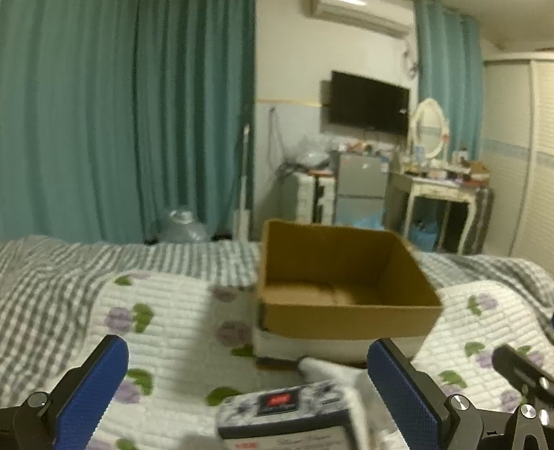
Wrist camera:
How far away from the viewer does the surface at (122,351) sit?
That's 9.0 centimetres.
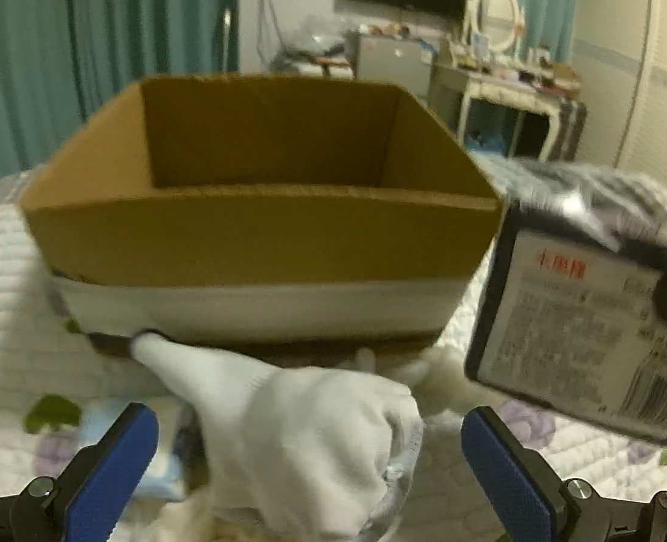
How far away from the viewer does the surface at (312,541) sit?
That's 9.0 centimetres.
